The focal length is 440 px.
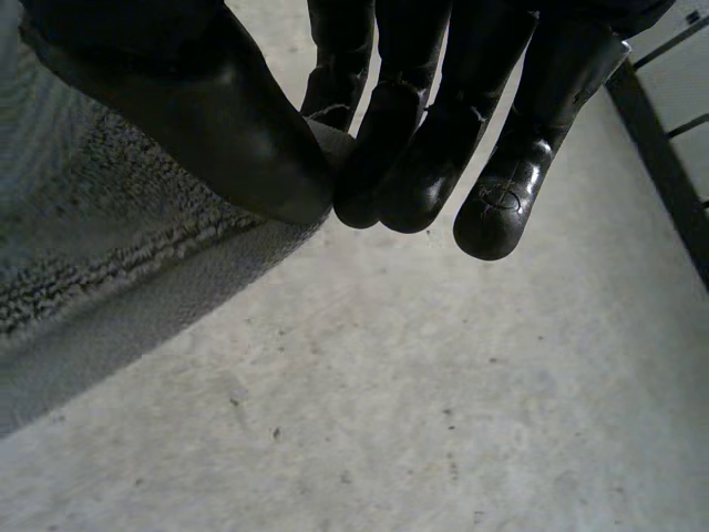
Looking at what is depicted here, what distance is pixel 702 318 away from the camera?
1.108 metres

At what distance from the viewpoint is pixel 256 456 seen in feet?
1.659

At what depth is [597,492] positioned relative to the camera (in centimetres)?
75.7

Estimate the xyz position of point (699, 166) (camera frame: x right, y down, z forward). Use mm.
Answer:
(938, -257, 1161)

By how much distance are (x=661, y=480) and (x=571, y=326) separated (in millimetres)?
355

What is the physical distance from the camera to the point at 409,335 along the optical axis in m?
0.657

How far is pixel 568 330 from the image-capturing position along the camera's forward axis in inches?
33.02

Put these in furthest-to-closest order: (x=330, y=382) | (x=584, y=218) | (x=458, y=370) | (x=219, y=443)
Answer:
(x=584, y=218) → (x=458, y=370) → (x=330, y=382) → (x=219, y=443)

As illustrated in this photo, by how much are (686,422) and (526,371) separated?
0.497 metres

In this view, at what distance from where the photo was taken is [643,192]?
1.139m

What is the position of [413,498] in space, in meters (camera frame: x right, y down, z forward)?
(0.085, 0.319, 0.586)

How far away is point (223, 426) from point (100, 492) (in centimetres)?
13.0

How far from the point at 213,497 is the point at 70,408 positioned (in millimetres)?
175

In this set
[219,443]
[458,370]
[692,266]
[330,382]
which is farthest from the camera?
[692,266]

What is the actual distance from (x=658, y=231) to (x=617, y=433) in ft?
1.910

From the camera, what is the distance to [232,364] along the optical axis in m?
0.522

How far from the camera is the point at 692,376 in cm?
101.0

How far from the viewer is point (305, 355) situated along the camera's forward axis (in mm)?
569

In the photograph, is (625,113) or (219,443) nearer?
(219,443)

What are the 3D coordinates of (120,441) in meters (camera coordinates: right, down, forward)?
(-0.237, 0.184, 0.445)

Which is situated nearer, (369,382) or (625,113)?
(369,382)

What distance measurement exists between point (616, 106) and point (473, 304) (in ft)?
2.827
